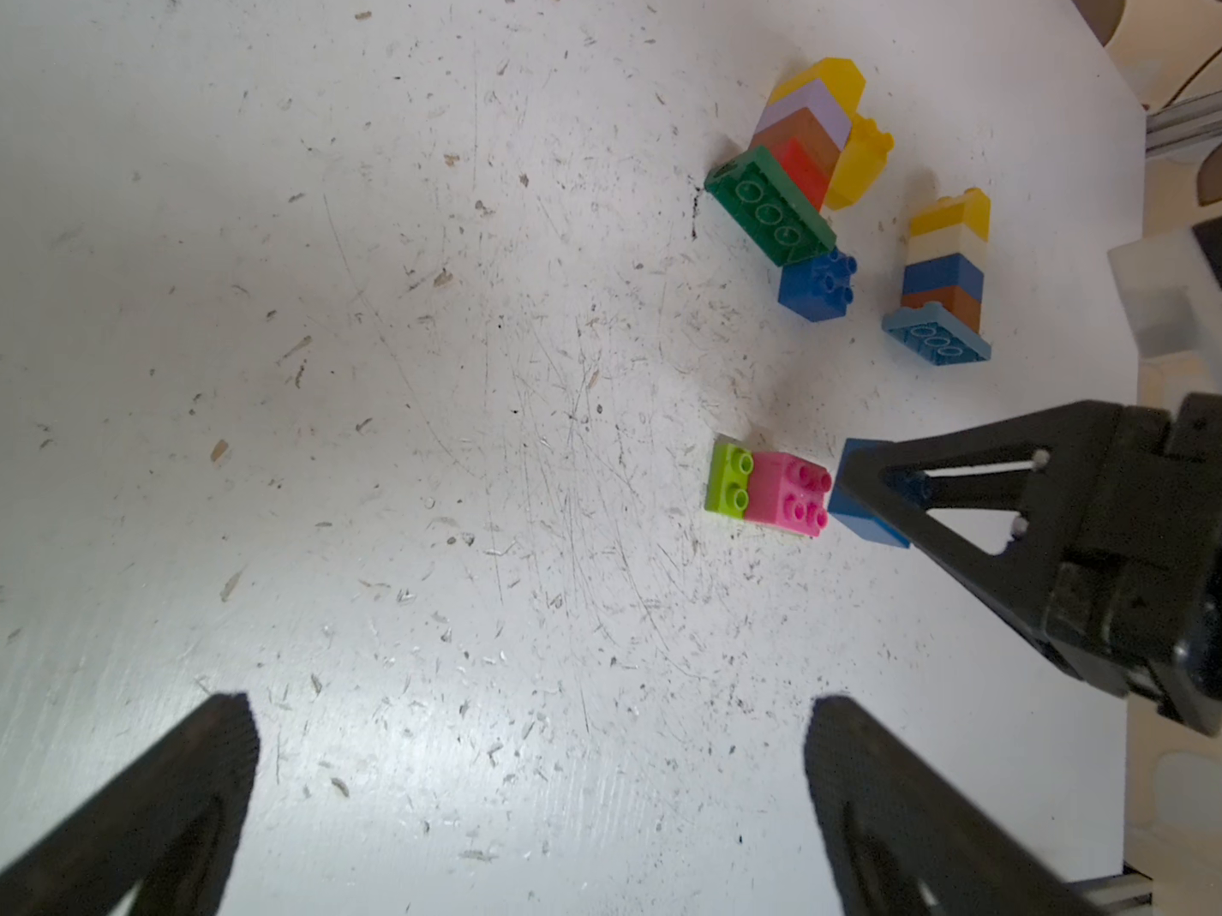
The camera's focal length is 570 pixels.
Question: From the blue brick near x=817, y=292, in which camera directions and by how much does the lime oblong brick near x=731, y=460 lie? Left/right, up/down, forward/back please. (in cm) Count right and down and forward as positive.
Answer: [-5.1, +7.9, -2.1]

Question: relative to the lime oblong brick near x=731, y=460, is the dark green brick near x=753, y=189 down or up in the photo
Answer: up

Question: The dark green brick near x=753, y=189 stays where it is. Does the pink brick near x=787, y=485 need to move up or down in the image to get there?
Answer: up

